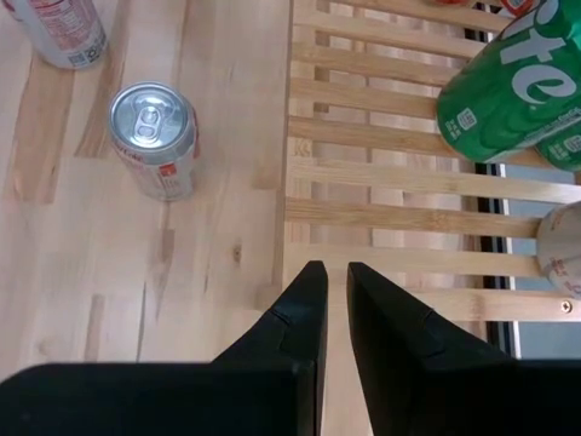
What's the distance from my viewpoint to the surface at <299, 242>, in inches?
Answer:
The camera sees the surface at <299, 242> at a depth of 9.2 in.
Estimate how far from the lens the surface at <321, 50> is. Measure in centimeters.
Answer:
The distance from the camera to the surface at <321, 50> is 26.2 cm.
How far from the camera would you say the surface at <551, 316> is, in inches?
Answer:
The surface at <551, 316> is at a depth of 10.0 in.
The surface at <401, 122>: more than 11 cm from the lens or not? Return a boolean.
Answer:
true
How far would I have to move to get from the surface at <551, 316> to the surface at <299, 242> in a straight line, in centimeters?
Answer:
The vector from the surface at <551, 316> to the surface at <299, 242> has a length of 17.7 cm.
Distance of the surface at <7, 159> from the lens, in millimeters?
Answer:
In camera coordinates, the surface at <7, 159> has a depth of 371 mm.
